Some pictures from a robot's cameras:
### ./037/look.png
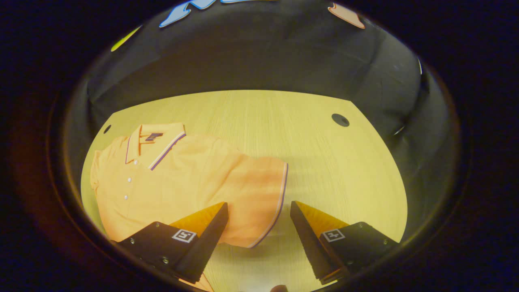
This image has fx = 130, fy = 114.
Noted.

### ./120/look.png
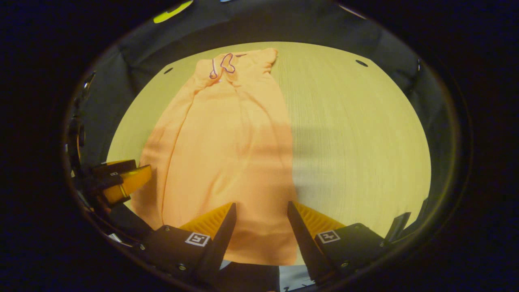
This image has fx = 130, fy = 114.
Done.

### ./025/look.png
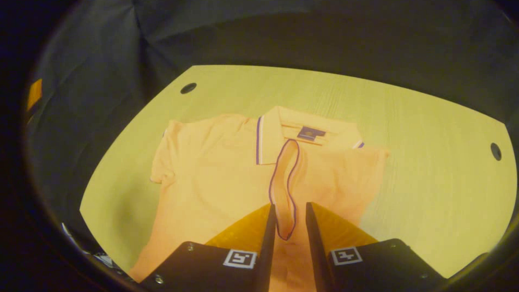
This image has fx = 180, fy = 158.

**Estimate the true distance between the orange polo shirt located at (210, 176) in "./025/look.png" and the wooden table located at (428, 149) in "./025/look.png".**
351 mm

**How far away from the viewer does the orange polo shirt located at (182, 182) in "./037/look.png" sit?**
156 mm

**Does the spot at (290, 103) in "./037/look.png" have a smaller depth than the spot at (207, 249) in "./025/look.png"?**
no

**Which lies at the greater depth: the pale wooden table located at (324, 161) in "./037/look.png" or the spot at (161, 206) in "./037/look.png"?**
the pale wooden table located at (324, 161) in "./037/look.png"

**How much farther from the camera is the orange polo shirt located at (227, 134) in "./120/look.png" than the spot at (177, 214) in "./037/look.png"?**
60 mm

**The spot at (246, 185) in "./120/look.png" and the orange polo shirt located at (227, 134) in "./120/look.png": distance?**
86 mm

